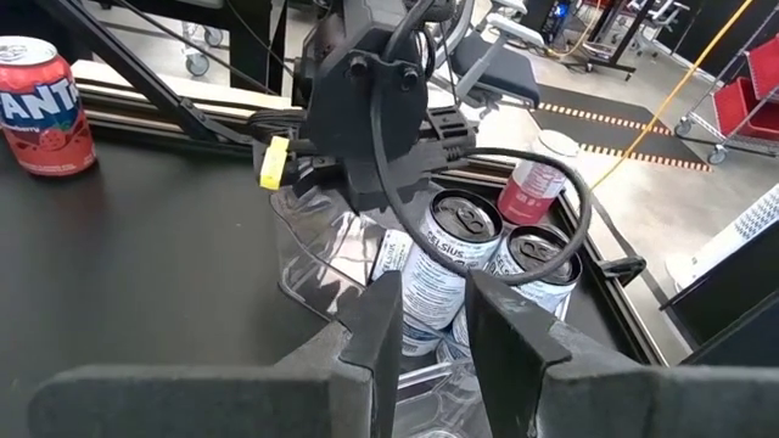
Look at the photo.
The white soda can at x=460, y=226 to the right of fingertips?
yes
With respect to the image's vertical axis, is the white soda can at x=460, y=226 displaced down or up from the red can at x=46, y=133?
down
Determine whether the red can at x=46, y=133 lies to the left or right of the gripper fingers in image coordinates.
left
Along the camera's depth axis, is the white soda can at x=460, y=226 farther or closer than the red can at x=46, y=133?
closer
